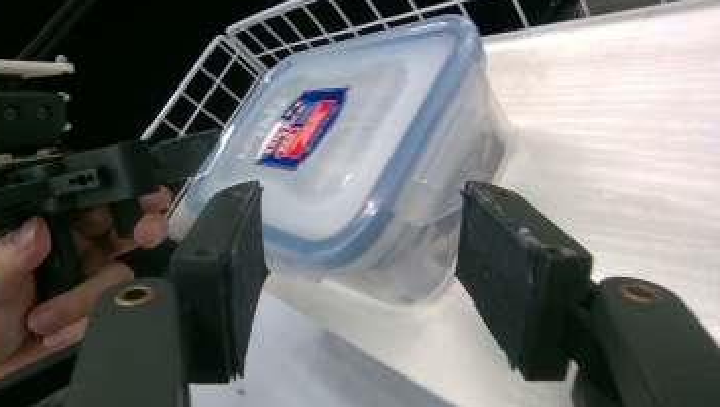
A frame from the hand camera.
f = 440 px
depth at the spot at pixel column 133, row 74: 1052 mm
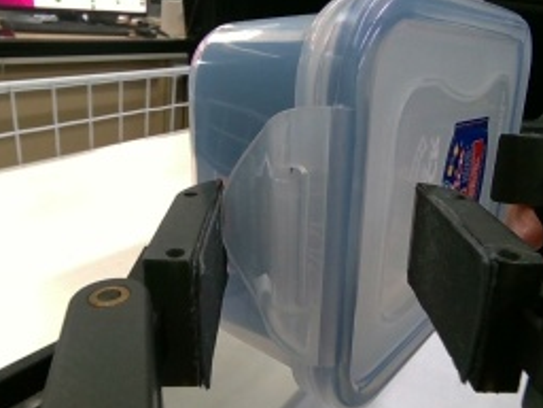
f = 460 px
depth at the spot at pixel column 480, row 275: 73 mm
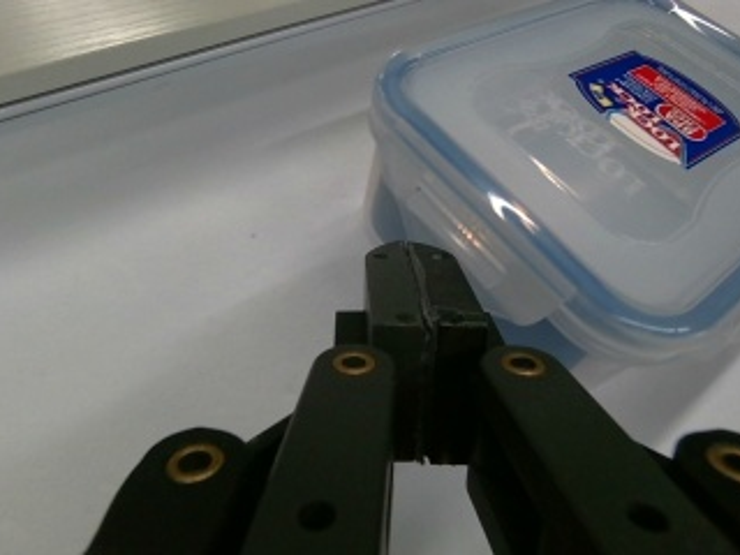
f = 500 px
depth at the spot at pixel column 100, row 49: 161 mm
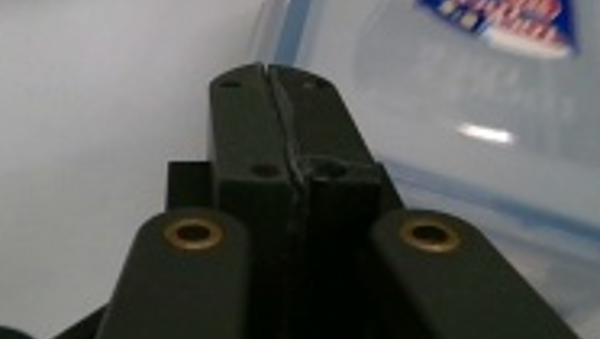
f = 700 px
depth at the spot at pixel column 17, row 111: 183 mm
